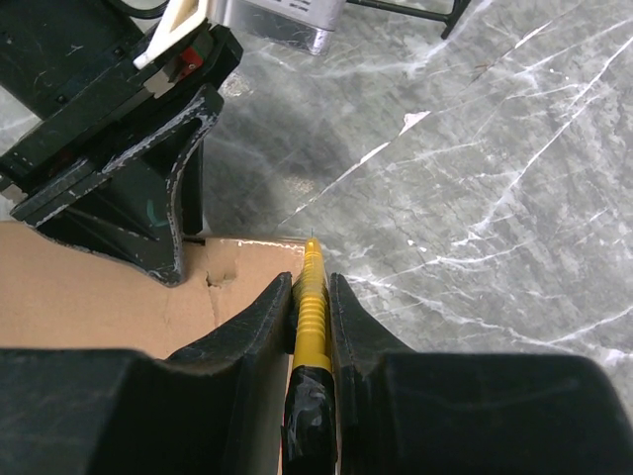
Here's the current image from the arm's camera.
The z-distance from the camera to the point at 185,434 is 1.8 inches.
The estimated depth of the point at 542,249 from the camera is 11.5 inches.
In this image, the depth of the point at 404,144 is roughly 11.4 inches.
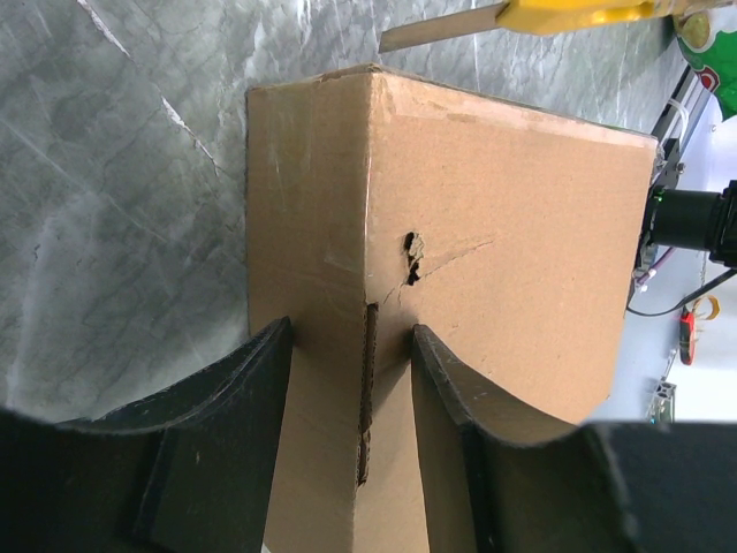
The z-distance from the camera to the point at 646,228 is 19.4 inches.
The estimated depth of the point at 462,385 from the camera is 3.6 inches.
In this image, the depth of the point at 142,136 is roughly 5.2 inches.
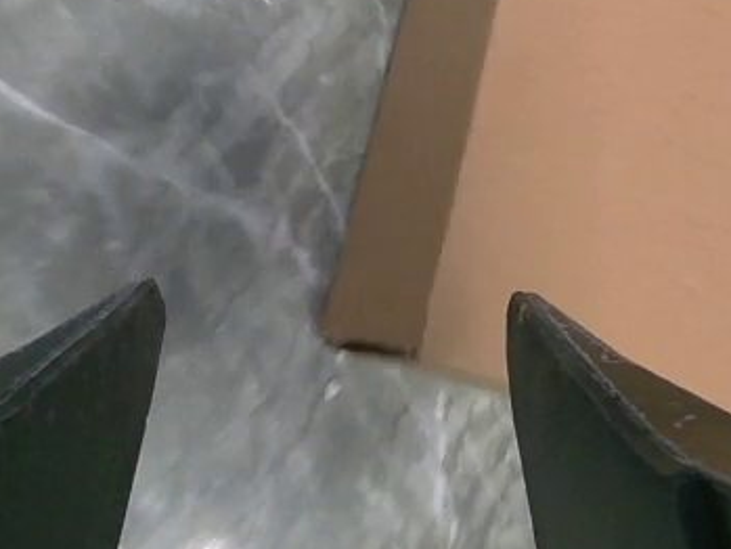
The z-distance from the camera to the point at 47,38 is 8.2 inches.
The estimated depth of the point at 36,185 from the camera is 8.2 inches.
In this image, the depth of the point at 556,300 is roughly 7.6 inches.
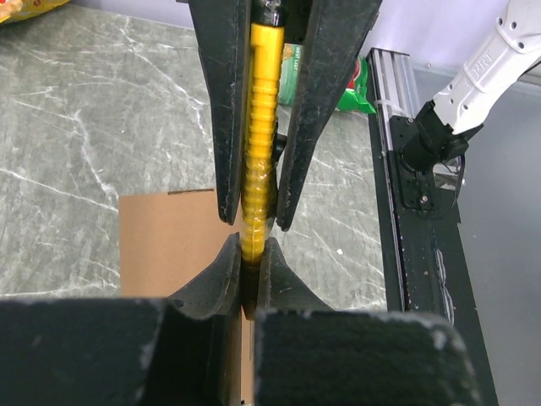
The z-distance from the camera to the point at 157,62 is 23.6 inches.
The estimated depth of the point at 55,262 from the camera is 16.8 inches.
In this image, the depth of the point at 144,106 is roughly 21.8 inches.
